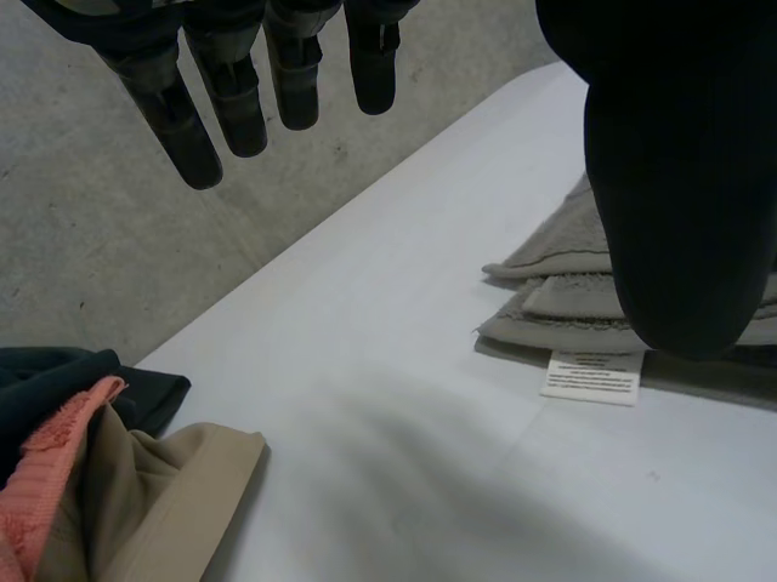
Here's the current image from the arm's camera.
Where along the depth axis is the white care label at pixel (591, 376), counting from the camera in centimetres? 23.1cm.
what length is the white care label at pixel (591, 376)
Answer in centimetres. 4.4cm.
